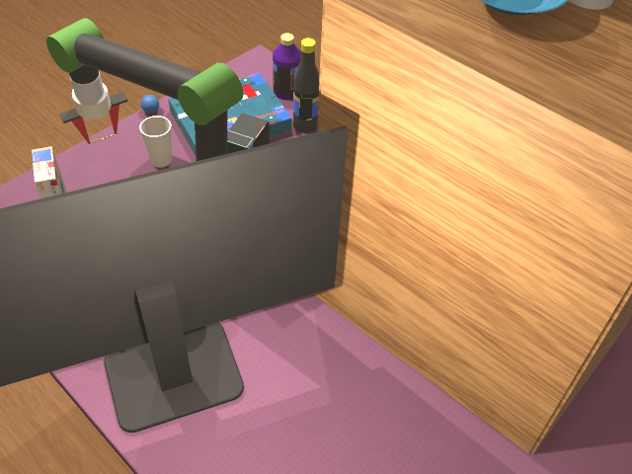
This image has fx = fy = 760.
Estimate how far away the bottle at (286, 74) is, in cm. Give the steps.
Real size ≈ 16.0 cm
Edges: (286, 34), (286, 99)
Size in the image = 99 - 34 = 65 px
Distance = focal length × real size / size in the image = 760 × 16.0 / 65 = 187.1 cm
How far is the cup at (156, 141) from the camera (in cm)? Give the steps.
Real size ≈ 5.4 cm
Edges: (145, 144), (170, 138)
Size in the image = √((170 - 145)² + (144 - 138)²) = 26 px
Distance = focal length × real size / size in the image = 760 × 5.4 / 26 = 157.8 cm
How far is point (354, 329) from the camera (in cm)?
141.6
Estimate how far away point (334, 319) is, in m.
1.43
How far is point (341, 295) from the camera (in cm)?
139.1
